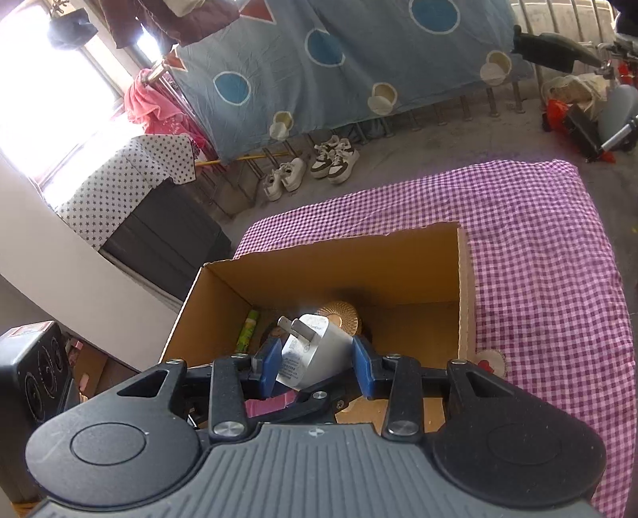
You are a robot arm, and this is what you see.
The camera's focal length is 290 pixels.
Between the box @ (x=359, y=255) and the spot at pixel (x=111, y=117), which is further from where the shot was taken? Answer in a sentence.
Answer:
The spot at pixel (x=111, y=117) is deeper.
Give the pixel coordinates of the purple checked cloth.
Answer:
(x=538, y=247)
